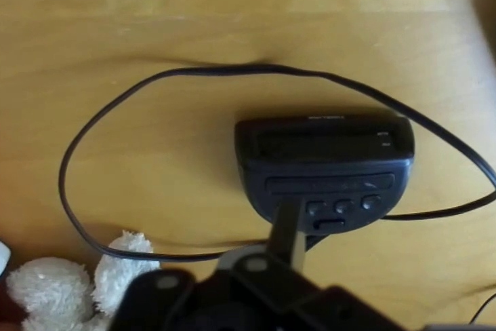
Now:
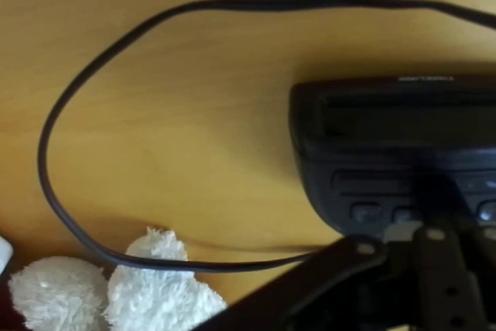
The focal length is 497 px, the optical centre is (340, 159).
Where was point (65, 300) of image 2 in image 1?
[59, 287]
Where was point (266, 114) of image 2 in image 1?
[216, 143]
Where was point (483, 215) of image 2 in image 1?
[365, 205]
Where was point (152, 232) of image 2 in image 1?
[127, 233]
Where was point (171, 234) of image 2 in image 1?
[141, 235]
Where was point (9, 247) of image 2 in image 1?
[8, 250]
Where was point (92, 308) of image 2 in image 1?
[80, 292]
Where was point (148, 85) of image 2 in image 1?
[131, 124]
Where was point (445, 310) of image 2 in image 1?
on the gripper
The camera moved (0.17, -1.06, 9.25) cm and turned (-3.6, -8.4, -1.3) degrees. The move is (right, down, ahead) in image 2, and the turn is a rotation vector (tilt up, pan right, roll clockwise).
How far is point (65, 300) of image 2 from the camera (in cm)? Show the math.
In image 1: (59, 287)
Lens distortion: small
Without the rotation = (59, 287) rotated by (3.6, 8.4, 1.3) degrees = (149, 242)
Shift in x = 149 - 65 = 84 px
Pixels from centre = 149 - 340 = -191 px
Depth = (focal length · move right - pixels from centre · move ahead) / shift = (497 · 0.17 - (-191) · 9.25) / 84 = (84.49 - (-1766.75)) / 84 = 1851.24 / 84 = 22.0 cm
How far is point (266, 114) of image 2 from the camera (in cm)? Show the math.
In image 1: (216, 143)
Lens distortion: small
Without the rotation = (216, 143) rotated by (3.6, 8.4, 1.3) degrees = (292, 110)
Shift in x = 292 - 266 = 26 px
Pixels from centre = 292 - 340 = -48 px
Depth = (focal length · move right - pixels from centre · move ahead) / shift = (497 · 0.17 - (-48) · 9.25) / 26 = (84.49 - (-444)) / 26 = 528.49 / 26 = 20.3 cm
